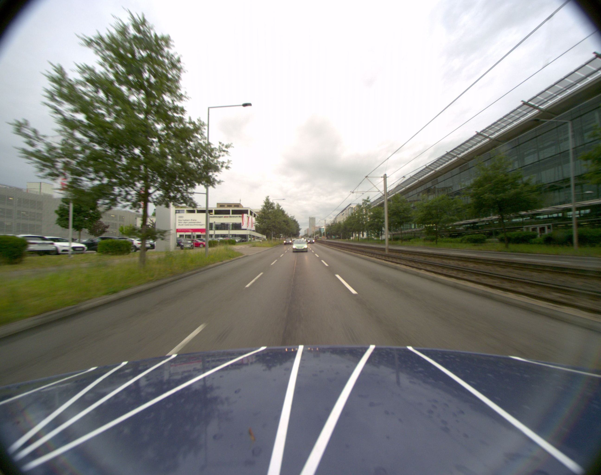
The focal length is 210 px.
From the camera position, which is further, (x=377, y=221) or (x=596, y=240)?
(x=377, y=221)

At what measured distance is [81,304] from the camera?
5.33 metres

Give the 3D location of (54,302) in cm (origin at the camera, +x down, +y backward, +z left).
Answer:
(147, -496, 582)

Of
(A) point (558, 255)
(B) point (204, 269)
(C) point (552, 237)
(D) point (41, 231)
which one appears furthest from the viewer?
(D) point (41, 231)

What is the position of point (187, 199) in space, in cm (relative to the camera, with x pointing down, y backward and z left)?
(-216, -1120, 608)

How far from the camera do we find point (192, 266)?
11.5m

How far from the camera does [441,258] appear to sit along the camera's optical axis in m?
13.6

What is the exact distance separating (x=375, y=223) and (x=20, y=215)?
267 feet

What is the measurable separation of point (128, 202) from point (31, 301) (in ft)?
17.1

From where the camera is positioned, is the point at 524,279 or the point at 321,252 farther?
the point at 321,252

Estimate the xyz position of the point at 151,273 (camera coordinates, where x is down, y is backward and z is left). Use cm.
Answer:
(137, -868, 615)

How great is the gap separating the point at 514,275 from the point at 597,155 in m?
14.5

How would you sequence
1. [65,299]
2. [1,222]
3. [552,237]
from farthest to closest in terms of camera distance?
1. [1,222]
2. [552,237]
3. [65,299]

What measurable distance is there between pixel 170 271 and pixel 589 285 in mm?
14829

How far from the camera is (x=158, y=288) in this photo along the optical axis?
747cm

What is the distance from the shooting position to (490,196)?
21.2 m

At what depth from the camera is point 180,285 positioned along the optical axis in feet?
26.6

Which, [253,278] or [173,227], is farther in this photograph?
[173,227]

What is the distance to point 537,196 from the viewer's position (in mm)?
20286

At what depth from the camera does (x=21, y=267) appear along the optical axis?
1004 centimetres

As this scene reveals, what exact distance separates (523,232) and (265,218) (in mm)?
42347

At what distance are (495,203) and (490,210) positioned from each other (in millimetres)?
1373

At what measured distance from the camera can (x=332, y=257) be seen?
689 inches
